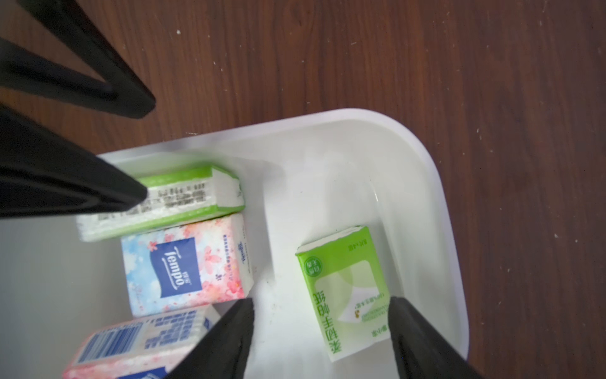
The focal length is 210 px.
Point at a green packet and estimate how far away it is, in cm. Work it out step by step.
Location: (339, 263)
Edges: (312, 304), (384, 280)
Size in the image = √((384 - 312)² + (304 - 280)²) = 76 px
Actual size ≈ 5.2 cm
Depth = focal length × actual size / size in the image = 210 × 5.2 / 76 = 14.4 cm
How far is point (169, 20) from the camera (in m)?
0.178
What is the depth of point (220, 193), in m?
0.125
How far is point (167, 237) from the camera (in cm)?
13.6
